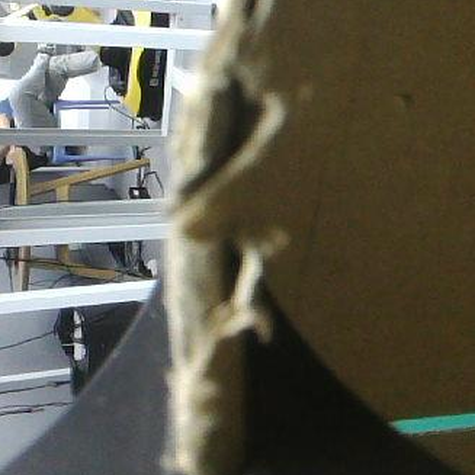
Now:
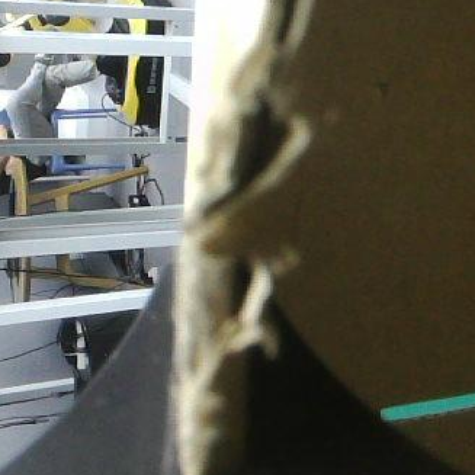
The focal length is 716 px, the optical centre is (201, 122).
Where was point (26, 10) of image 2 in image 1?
[31, 0]
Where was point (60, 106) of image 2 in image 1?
[62, 97]
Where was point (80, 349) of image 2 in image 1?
[77, 339]
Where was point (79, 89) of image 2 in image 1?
[81, 80]
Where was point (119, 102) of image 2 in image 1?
[122, 94]
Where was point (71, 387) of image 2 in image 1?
[68, 377]
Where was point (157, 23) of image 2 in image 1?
[161, 16]
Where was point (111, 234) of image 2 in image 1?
[110, 226]
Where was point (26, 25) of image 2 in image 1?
[31, 14]
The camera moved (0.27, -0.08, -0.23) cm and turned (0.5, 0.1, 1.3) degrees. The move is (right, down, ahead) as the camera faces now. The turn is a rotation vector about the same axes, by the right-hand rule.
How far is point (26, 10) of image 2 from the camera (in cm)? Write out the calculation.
In image 1: (31, 0)
Lens distortion: small
Corrected for the turn = (31, 0) rotated by (-0.5, -0.1, -1.3) degrees = (27, 10)
Disparity in x = 27 - 26 = 1 px, too small to triangulate
Estimated depth: about 249.2 cm
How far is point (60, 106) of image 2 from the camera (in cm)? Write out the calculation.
In image 1: (62, 97)
Lens distortion: small
Corrected for the turn = (62, 97) rotated by (-0.5, -0.1, -1.3) degrees = (60, 106)
Disparity in x = 60 - 60 = 0 px, too small to triangulate
Estimated depth: about 358.1 cm
